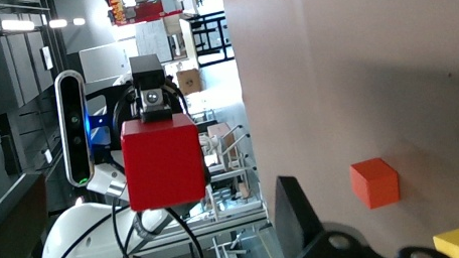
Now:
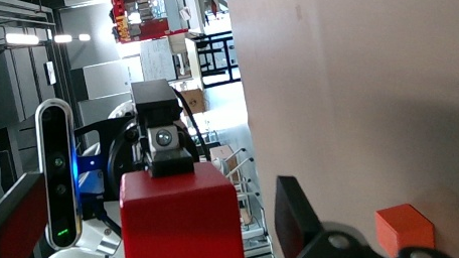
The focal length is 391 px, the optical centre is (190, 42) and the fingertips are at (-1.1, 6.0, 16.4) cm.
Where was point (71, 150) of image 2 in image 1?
[84, 110]
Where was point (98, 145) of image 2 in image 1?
[104, 107]
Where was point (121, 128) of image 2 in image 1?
[122, 93]
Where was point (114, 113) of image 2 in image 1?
[117, 81]
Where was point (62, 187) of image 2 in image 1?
[78, 139]
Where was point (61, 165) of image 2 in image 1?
[77, 122]
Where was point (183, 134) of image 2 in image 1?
[167, 95]
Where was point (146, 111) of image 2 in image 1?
[140, 78]
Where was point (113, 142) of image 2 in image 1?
[116, 104]
